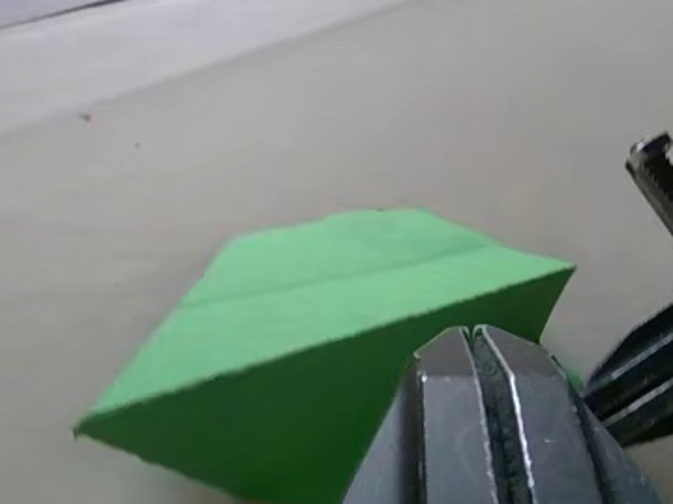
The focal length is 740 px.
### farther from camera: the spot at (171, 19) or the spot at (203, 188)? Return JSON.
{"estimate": "spot at (171, 19)"}

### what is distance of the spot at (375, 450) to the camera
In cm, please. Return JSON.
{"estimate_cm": 6.9}

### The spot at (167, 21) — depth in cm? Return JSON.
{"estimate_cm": 31.4}

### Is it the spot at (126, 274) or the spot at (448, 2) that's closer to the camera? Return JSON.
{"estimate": "spot at (126, 274)"}

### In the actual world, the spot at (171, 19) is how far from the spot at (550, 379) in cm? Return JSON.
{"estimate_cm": 27.9}

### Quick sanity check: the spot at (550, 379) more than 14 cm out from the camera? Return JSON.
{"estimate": false}

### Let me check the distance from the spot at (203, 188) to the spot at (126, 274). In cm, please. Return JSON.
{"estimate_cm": 4.5}

